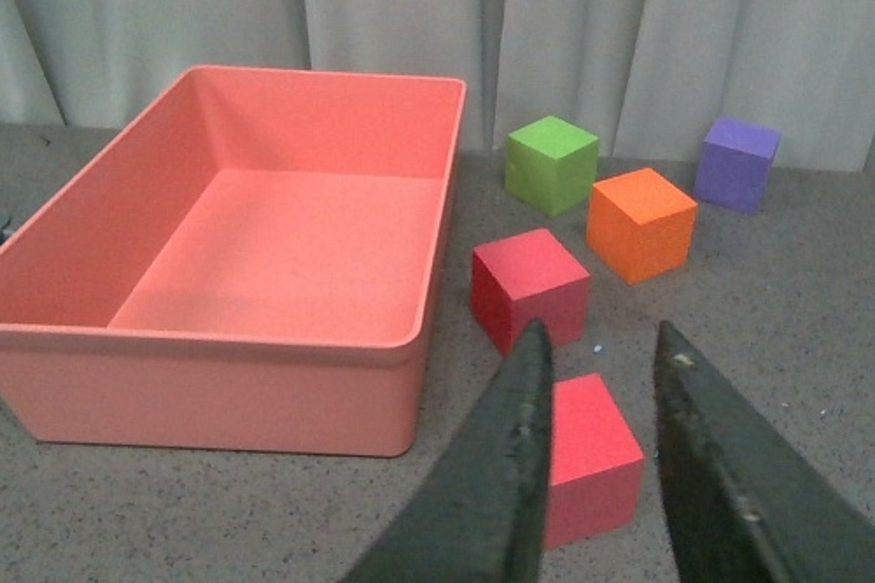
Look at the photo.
how far left or right do the fingers have to go to be in line with the orange cube at (643, 217)
Measure in mm. Roughly is fine.
Answer: 79 to the right
How far must the end effector move forward until its tips are level with the orange cube at (643, 217) (mm)? Roughly is fine. Digits only.
Answer: 385
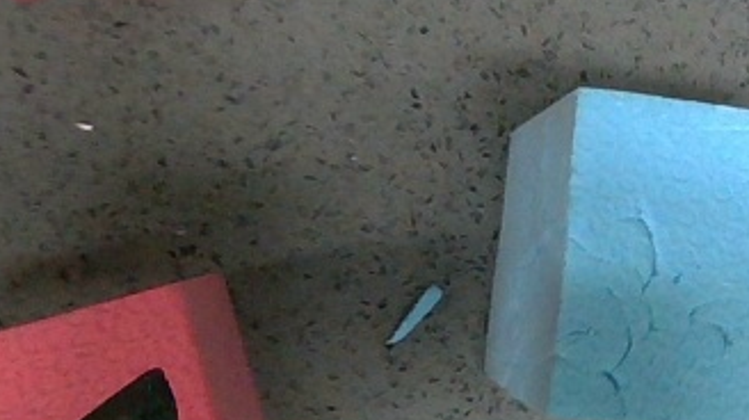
how far left or right do the fingers have to go to be in line with the blue block at (683, 275)
Measure in mm. Roughly is fine.
Answer: 29 to the right
How far must the end effector move forward until its tips are level with the blue block at (683, 275) (mm)? Roughly is fine. Digits only.
Answer: 59
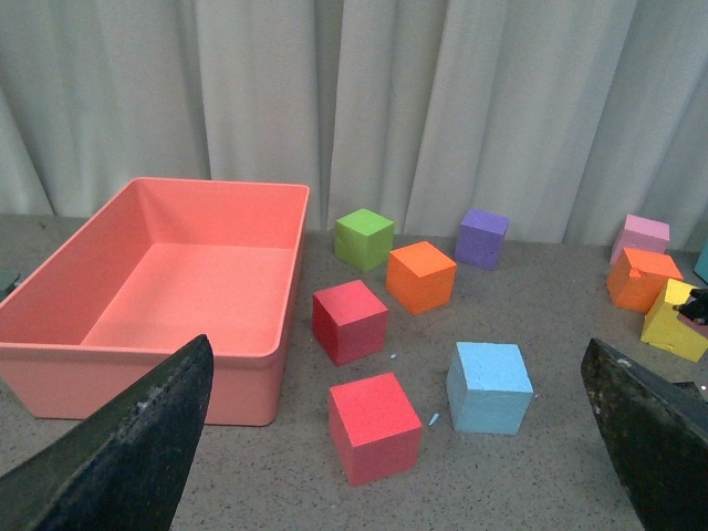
how far left or right do the fingers have to go to be in line with the blue block at (490, 392)
Measure in mm. Roughly is fine.
Answer: 110 to the right
How far must the end effector move forward until its tips are level with the blue block at (490, 392) (mm)? Roughly is fine. Digits only.
Answer: 202
